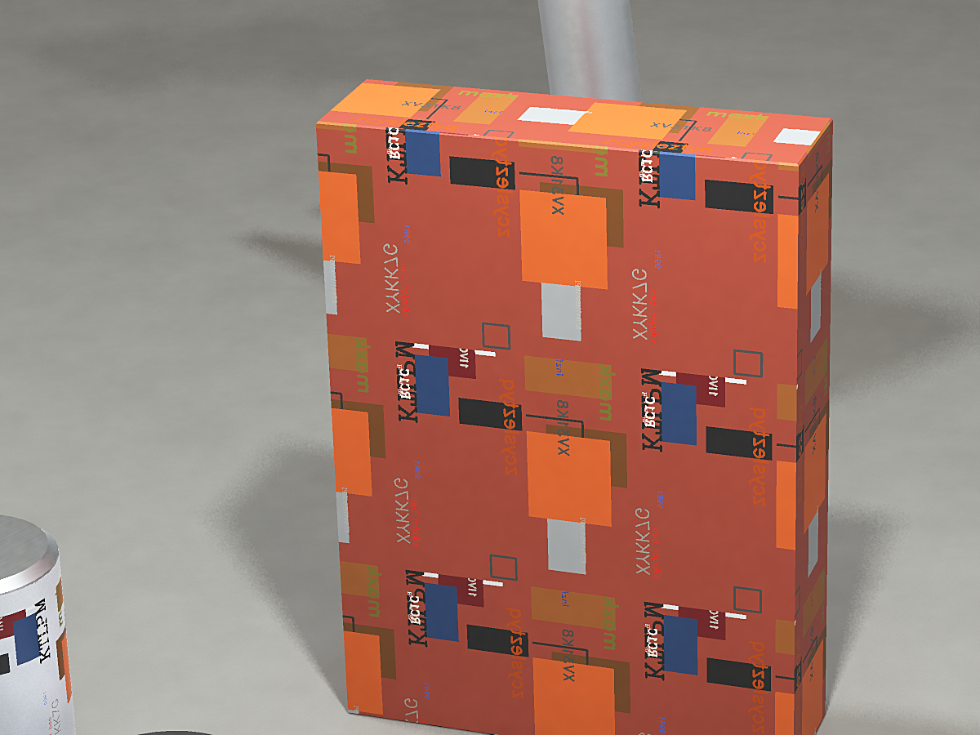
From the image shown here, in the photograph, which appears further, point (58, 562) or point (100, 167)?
point (100, 167)

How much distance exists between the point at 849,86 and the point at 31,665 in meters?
1.000

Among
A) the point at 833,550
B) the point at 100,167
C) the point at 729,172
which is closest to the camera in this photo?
the point at 729,172

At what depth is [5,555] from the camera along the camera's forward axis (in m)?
1.338

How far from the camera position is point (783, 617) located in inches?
52.70

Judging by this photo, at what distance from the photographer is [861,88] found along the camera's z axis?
2.180 m

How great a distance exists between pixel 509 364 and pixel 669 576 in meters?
0.111

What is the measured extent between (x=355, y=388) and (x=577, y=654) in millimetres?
147

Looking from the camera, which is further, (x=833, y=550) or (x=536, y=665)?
(x=833, y=550)

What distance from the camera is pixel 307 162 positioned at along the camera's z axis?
208.1 cm

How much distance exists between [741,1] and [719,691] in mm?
1085

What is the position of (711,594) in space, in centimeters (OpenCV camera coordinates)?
(9.2, 9.4, 134.6)

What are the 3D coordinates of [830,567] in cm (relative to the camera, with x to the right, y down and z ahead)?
(16.2, 9.5, 154.5)

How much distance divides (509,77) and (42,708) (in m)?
0.961

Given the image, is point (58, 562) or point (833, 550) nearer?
point (58, 562)

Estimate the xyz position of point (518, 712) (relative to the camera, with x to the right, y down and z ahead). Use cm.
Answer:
(1.2, 14.9, 140.1)

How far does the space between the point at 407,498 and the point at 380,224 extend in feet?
0.407

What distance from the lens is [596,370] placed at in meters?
1.322

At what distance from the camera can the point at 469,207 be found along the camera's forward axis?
4.304ft

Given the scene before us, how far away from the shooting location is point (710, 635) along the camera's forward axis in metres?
1.354

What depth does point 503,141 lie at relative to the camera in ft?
4.250

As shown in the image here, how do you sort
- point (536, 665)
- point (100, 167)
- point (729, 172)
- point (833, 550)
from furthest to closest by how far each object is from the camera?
1. point (100, 167)
2. point (833, 550)
3. point (536, 665)
4. point (729, 172)

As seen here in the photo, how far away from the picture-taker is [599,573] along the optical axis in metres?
1.360
